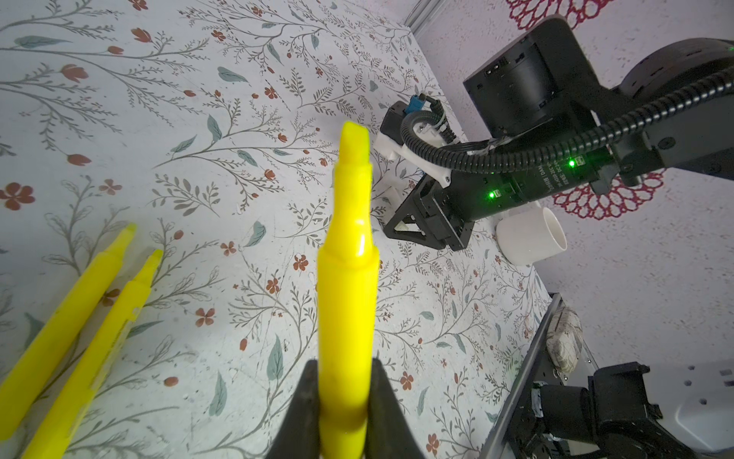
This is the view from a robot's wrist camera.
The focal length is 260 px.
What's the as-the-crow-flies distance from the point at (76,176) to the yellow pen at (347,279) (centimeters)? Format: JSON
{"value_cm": 22.3}
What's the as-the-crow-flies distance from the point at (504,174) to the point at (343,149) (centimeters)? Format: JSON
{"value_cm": 21.7}
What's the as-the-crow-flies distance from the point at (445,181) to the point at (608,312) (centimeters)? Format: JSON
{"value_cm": 60.0}
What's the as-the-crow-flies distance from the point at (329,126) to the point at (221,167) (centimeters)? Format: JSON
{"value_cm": 15.2}
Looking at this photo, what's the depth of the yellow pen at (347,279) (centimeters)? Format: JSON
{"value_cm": 5.7}
